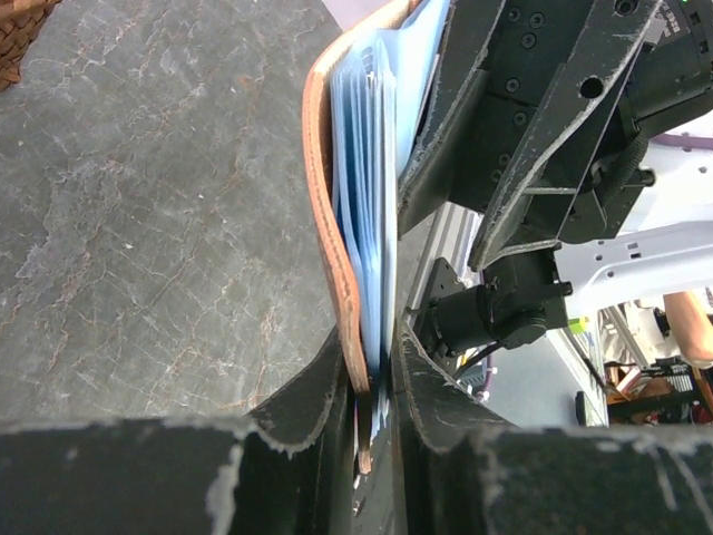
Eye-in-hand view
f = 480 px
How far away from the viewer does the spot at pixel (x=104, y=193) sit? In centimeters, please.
29.2 centimeters
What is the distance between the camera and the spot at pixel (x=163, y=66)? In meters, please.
0.367 meters
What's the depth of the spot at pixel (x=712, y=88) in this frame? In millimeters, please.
244 millimeters
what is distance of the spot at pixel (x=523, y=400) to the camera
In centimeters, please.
64.4 centimeters
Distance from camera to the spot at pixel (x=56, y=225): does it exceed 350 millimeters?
No
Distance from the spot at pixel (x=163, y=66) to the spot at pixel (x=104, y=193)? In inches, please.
5.1 inches
